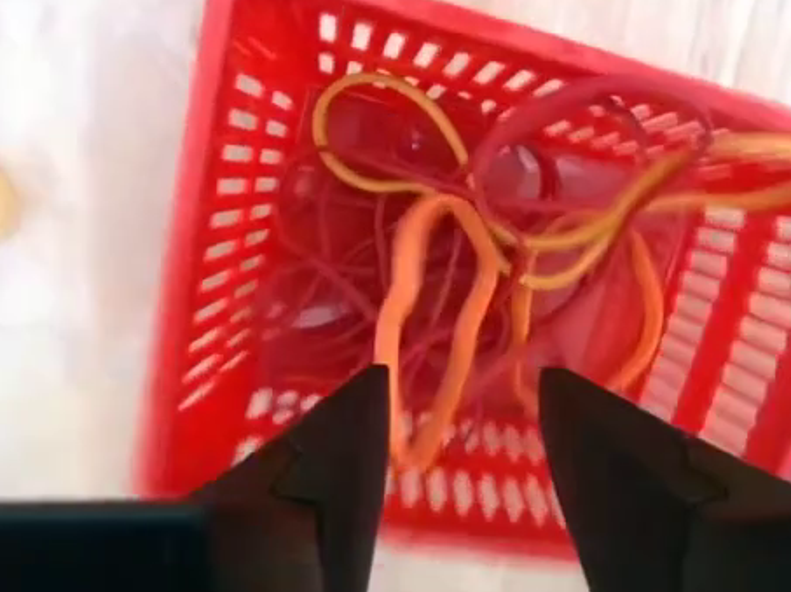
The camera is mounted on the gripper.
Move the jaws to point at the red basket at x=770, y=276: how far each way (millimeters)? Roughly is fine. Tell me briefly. That's 84 millimeters right and 9 millimeters up.
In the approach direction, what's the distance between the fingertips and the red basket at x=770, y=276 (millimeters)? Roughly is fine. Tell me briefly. About 46 millimeters.
